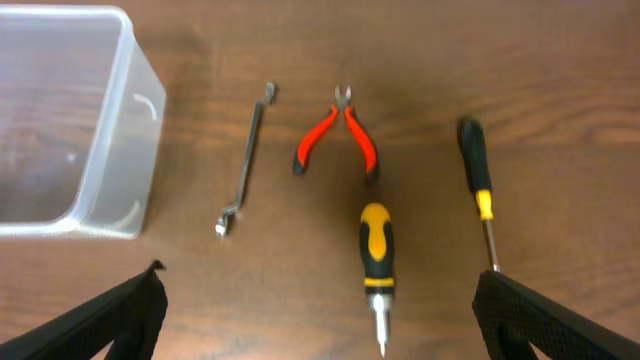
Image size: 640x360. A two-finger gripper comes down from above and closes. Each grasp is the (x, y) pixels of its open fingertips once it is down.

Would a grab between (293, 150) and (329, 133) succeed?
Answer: No

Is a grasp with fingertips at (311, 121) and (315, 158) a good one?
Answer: No

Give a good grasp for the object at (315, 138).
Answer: [[300, 130], [330, 145]]

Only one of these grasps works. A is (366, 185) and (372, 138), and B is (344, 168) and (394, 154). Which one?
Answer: B

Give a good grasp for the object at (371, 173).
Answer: [[340, 137], [371, 129]]

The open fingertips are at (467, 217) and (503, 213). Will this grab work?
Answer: No

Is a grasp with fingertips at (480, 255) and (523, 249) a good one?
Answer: No

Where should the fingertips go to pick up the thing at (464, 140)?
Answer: [[456, 176], [495, 175]]

